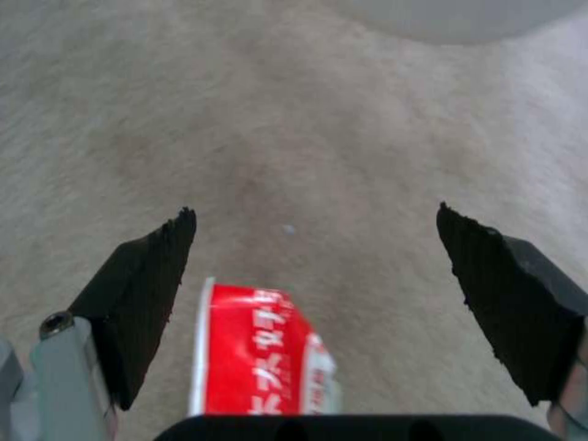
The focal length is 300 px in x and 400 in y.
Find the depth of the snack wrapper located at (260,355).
0.201 meters.

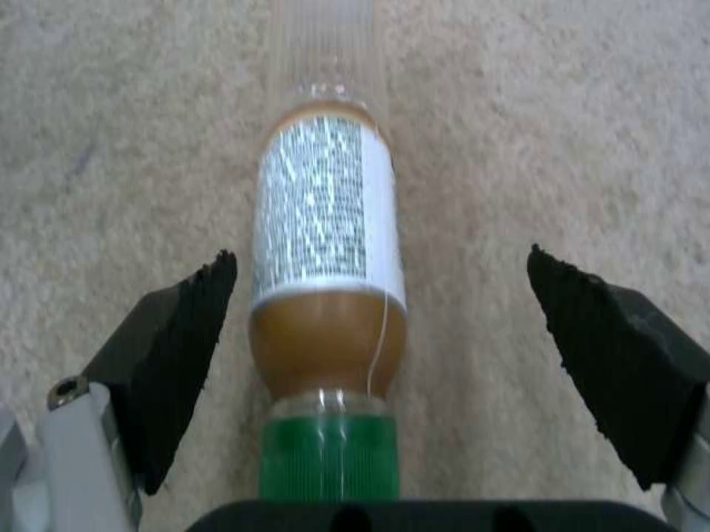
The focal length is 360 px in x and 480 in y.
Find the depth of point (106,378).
0.070 meters.

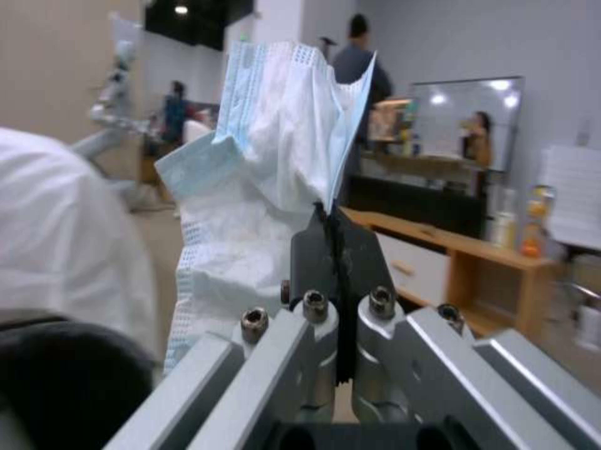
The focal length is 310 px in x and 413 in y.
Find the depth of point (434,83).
4.311 meters.

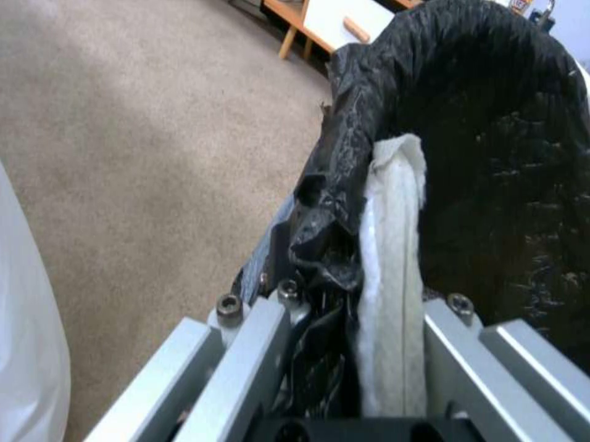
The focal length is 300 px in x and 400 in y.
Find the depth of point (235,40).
1.317 meters.

